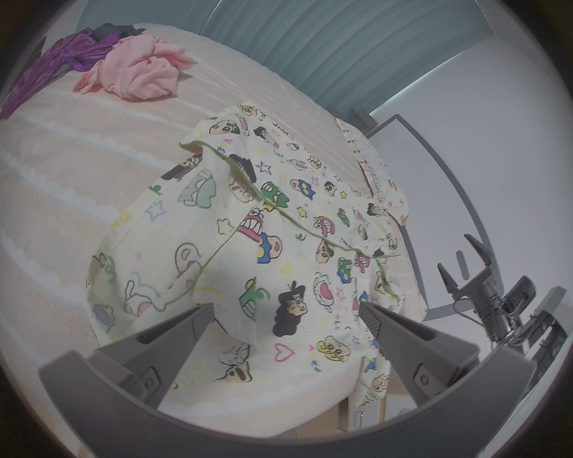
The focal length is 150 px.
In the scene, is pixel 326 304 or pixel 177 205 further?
pixel 326 304

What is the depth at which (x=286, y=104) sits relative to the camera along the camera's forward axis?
0.487 m

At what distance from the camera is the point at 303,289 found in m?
0.188

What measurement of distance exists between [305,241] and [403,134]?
133.3 cm

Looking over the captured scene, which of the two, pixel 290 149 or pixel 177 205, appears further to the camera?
pixel 290 149

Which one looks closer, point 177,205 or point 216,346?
point 216,346

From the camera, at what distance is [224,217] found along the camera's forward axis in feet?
0.529

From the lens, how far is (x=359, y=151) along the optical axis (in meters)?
0.753

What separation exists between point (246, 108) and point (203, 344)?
421mm

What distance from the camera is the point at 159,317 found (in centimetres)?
8.8

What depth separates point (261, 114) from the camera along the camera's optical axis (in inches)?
12.12

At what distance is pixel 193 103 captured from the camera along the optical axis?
203mm

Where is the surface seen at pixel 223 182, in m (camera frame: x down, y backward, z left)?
(-0.054, -0.168, 0.072)

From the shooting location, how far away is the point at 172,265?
0.108 metres

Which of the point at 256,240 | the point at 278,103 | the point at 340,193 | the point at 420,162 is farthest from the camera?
the point at 420,162

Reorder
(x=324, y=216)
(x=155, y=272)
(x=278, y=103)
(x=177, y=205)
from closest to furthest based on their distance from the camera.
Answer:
(x=155, y=272) < (x=177, y=205) < (x=324, y=216) < (x=278, y=103)

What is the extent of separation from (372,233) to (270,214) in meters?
0.274

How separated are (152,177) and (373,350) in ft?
1.344

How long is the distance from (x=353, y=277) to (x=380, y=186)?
52.1 centimetres

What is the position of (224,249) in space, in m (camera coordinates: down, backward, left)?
(0.020, -0.145, 0.059)

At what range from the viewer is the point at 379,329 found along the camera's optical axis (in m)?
0.063

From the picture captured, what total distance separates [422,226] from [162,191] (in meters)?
1.091

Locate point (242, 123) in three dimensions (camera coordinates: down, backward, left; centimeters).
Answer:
(-18.2, -22.9, 7.4)
